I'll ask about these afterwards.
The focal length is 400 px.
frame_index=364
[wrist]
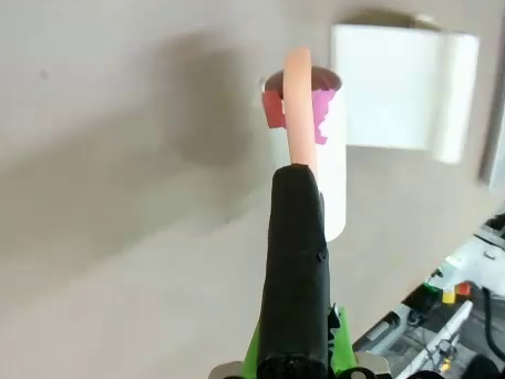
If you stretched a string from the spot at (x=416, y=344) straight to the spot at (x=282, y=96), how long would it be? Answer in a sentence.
The real-world distance between the spot at (x=416, y=344) and the spot at (x=282, y=96) is approximately 119.0 cm.
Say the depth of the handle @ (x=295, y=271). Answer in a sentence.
Looking through the camera, the handle @ (x=295, y=271) is about 12.2 cm away.
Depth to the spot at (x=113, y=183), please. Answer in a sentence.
Looking through the camera, the spot at (x=113, y=183) is about 23.1 cm away.
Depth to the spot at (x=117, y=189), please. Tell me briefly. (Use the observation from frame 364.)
The spot at (x=117, y=189) sits 23.3 cm from the camera.
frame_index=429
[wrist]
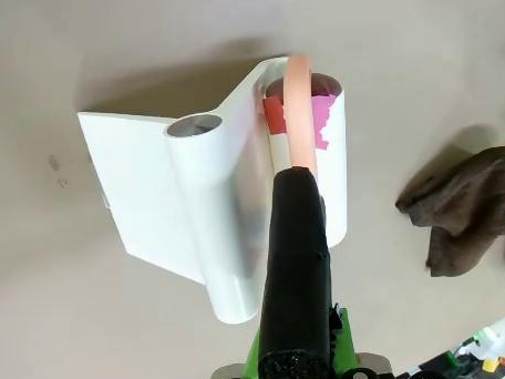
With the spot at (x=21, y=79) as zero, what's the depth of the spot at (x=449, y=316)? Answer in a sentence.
Compared with the spot at (x=21, y=79), the spot at (x=449, y=316) is farther from the lens by 28.7 cm.
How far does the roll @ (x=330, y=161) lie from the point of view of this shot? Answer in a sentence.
By my estimate, the roll @ (x=330, y=161) is 22.0 cm from the camera.
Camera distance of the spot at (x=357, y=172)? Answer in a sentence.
In camera coordinates, the spot at (x=357, y=172) has a depth of 30.8 cm.
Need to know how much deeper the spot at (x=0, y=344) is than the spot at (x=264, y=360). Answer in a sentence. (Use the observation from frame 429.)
The distance from the camera to the spot at (x=0, y=344) minus the distance to the spot at (x=264, y=360) comes out to 16.5 cm.
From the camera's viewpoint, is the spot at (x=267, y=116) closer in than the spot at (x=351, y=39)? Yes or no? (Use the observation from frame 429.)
yes
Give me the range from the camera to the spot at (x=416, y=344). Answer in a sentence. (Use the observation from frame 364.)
Relative to the camera, the spot at (x=416, y=344) sits at a depth of 113.1 cm.
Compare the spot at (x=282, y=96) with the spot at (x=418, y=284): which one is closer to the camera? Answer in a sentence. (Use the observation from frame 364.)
The nearer to the camera, of the spot at (x=282, y=96) and the spot at (x=418, y=284), is the spot at (x=282, y=96).
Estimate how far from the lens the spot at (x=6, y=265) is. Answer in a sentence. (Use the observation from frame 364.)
The picture puts the spot at (x=6, y=265) at a depth of 19.9 cm.
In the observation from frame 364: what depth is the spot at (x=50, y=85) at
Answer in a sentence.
The spot at (x=50, y=85) appears at a camera distance of 18.6 cm.
